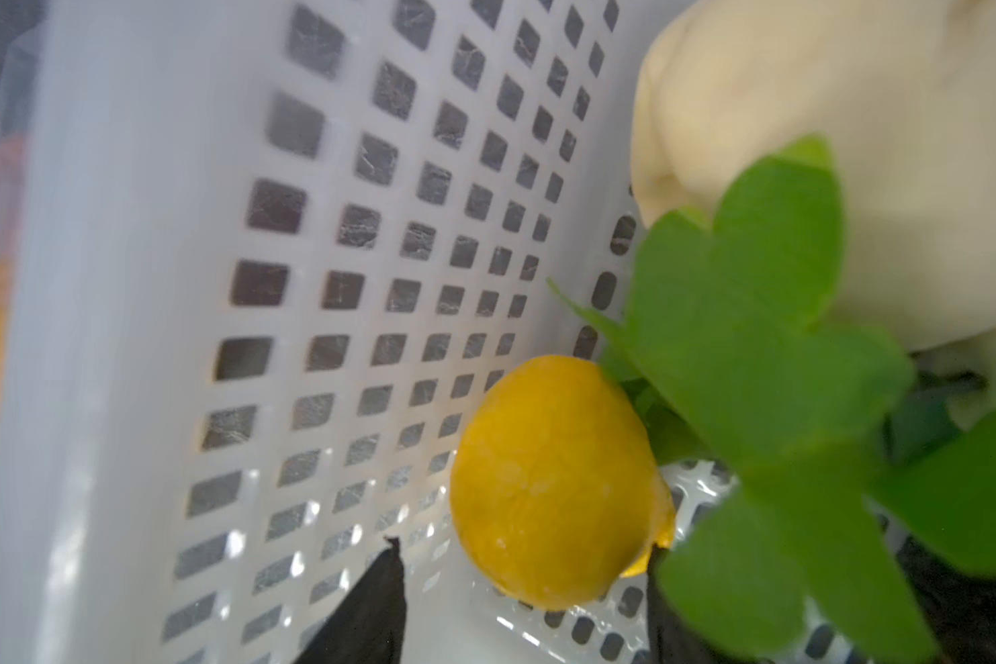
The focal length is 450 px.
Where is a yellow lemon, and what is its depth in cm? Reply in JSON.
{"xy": [552, 479], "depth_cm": 8.8}
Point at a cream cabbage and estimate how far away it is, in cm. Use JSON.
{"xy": [884, 103], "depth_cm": 5.5}
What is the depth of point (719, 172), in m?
0.066
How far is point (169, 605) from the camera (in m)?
0.071
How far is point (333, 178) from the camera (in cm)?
6.7
